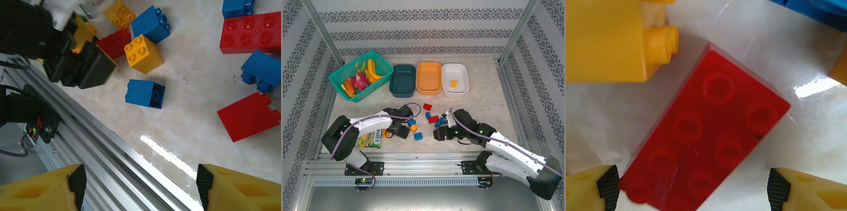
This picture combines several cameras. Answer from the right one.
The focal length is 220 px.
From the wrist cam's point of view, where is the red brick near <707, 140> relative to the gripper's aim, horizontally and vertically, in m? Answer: 0.004 to the right, 0.026 up
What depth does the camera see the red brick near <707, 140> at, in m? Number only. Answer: 0.075
